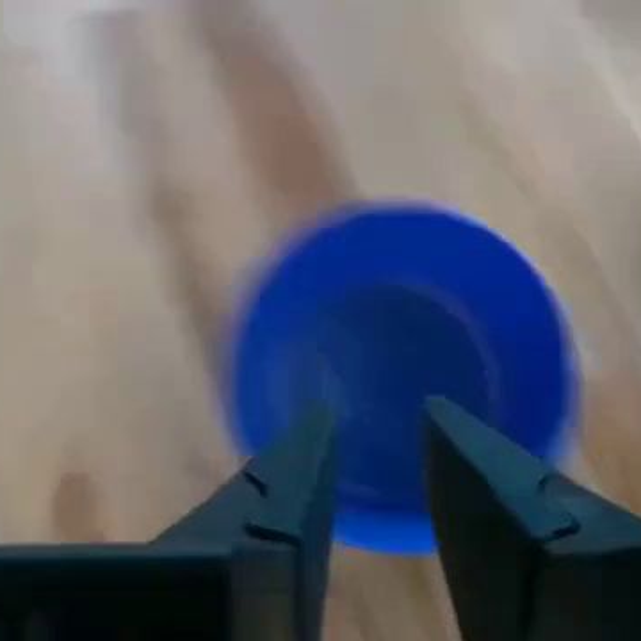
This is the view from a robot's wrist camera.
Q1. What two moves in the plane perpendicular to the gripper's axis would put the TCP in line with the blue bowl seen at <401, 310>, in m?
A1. 0.019 right, 0.021 down

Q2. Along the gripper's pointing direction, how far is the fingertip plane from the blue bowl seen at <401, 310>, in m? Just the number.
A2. 0.122

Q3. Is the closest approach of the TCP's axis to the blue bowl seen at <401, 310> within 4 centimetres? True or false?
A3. true

